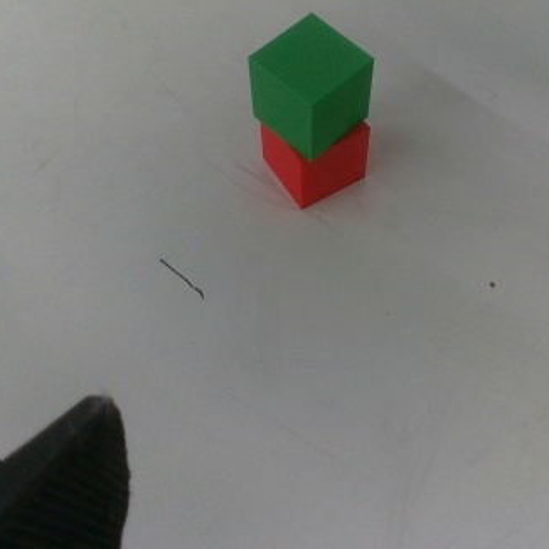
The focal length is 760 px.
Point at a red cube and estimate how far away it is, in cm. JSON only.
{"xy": [320, 170], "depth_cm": 45.8}
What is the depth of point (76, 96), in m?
0.524
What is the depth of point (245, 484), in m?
0.392
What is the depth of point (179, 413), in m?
0.411
